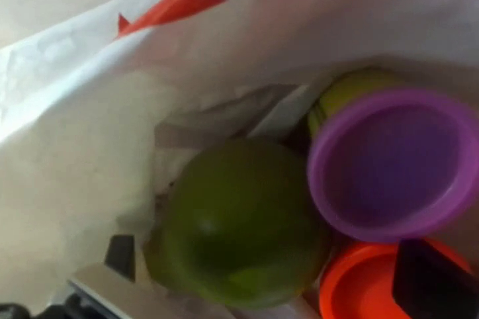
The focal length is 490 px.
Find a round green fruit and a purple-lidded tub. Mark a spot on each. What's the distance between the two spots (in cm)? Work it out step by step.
Round green fruit: at (248, 222), depth ≈ 15.8 cm
Purple-lidded tub: at (396, 165), depth ≈ 14.3 cm
Gap across the image ≈ 4.5 cm
Depth gap = 15.8 − 14.3 = 1.5 cm
Straight-line distance = √(gap across the image² + depth gap²) = √(4.5² + 1.5²) = 4.7 cm
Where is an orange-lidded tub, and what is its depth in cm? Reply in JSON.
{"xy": [374, 306], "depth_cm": 17.3}
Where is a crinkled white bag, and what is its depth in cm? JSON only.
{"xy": [26, 163], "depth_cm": 13.0}
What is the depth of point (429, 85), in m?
0.154
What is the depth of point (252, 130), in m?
0.188
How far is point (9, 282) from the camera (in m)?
0.157
